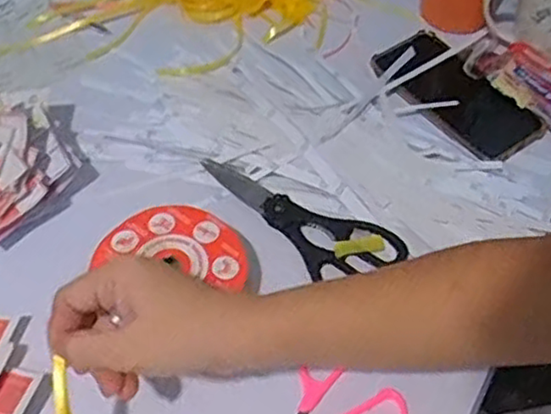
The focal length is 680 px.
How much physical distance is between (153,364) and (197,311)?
3.8 centimetres

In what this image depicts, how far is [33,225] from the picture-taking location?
587 millimetres

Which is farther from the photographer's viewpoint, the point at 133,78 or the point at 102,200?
the point at 133,78

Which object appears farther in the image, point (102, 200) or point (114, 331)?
point (102, 200)

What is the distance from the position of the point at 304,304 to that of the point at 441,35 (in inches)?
15.82

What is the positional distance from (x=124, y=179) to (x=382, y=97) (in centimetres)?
24.2

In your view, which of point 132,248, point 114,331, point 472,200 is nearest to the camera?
point 114,331

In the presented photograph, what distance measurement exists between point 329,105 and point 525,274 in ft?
0.951

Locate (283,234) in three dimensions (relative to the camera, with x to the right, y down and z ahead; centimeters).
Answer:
(0.7, 2.3, 55.6)

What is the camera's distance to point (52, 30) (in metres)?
0.717

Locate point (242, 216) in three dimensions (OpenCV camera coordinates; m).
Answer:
(-0.026, 0.008, 0.572)

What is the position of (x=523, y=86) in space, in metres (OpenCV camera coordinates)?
(0.228, -0.110, 0.613)

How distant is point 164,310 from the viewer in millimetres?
389

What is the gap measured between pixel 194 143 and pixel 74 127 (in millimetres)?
115

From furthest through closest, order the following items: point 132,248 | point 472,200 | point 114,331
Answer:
point 472,200 → point 132,248 → point 114,331

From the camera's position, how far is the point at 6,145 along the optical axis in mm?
543

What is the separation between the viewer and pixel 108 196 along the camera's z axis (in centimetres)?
59.8

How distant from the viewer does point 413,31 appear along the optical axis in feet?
2.233

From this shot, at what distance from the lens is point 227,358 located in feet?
1.282

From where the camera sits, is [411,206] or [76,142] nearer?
[411,206]

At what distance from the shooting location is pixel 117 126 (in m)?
0.637

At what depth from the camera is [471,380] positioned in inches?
17.38

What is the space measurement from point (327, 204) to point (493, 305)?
0.743 ft
